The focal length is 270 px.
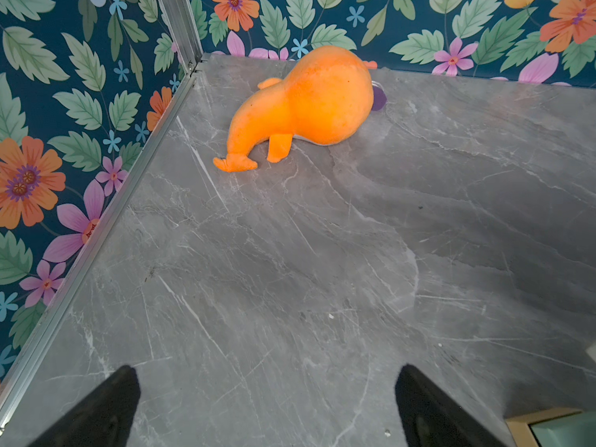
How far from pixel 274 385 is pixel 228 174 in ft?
0.839

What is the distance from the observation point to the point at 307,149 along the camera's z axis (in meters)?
0.394

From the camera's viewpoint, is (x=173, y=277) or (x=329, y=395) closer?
(x=329, y=395)

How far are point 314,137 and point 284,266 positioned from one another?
0.165 m

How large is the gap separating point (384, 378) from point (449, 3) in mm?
468

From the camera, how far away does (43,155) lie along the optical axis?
0.298 metres

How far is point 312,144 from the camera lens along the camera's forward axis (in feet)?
1.306

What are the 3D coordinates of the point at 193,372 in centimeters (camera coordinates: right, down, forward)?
(-10.8, 14.3, 26.2)

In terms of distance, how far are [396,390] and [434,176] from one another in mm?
323

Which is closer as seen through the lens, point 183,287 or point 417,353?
point 417,353

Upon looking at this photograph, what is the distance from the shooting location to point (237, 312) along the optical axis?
0.950 feet

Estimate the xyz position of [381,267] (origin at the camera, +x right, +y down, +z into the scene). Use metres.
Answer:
(0.093, 0.047, 0.314)

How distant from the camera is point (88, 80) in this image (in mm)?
339

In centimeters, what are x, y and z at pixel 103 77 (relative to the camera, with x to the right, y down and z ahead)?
(-28.0, -19.7, 35.9)

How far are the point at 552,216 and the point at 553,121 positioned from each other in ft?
0.507

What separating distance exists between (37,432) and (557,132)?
27.61 inches

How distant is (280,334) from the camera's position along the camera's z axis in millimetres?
280

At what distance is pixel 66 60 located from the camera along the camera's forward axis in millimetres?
308

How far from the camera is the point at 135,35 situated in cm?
40.0

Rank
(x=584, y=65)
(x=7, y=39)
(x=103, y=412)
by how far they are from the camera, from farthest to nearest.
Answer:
(x=584, y=65) → (x=7, y=39) → (x=103, y=412)

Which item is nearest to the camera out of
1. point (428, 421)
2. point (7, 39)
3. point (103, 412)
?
point (103, 412)

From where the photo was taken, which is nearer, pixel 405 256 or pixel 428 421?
pixel 428 421

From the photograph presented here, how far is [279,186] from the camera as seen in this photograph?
1.198ft
